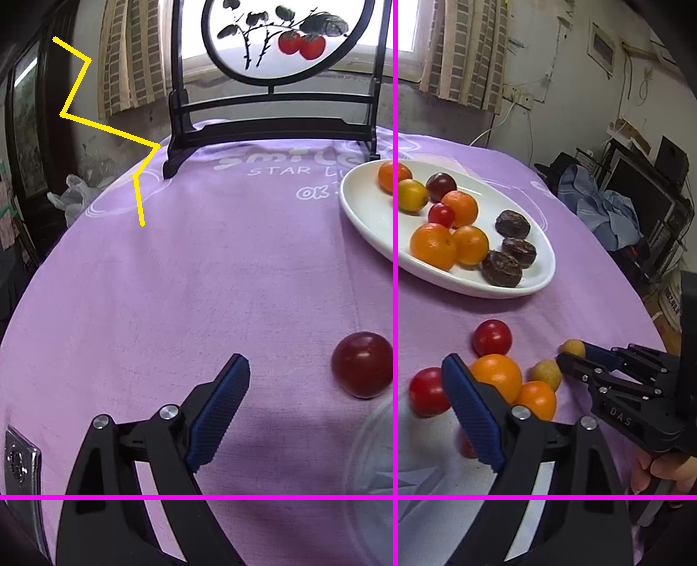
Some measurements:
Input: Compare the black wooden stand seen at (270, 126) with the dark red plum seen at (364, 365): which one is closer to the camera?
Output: The dark red plum.
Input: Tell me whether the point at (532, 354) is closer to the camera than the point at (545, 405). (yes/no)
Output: No.
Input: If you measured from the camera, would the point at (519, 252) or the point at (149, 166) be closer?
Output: The point at (519, 252).
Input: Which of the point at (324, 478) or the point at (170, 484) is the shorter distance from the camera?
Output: The point at (170, 484).
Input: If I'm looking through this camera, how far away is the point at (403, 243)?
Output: About 252 mm.
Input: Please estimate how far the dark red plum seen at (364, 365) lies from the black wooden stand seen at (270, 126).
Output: About 422 mm.
